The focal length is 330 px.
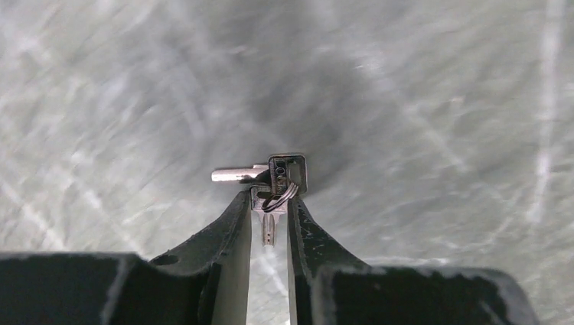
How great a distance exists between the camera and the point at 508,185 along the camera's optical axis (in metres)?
0.147

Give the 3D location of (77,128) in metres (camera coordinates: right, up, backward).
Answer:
(-0.086, 0.014, -0.134)

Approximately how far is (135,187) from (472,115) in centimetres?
14.7

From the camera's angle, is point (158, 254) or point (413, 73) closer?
point (413, 73)

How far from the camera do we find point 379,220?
16.0 cm

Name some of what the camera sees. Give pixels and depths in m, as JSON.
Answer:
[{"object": "tiny flat silver-grey metal key", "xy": [232, 175], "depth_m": 0.145}]

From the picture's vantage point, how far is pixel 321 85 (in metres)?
0.122

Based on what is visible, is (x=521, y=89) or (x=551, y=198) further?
(x=551, y=198)

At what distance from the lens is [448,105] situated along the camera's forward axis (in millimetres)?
126

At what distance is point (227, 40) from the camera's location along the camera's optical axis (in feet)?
0.372

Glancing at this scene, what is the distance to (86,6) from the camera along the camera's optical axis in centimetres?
10.8

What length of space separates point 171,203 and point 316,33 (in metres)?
0.101

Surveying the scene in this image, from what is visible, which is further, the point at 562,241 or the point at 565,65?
the point at 562,241

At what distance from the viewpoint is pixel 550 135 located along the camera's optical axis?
133 mm

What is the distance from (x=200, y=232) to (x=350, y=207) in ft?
0.267

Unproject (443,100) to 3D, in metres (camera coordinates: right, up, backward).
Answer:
(0.059, 0.024, -0.125)

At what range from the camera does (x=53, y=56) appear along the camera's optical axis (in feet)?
0.385

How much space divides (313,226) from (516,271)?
14.7cm
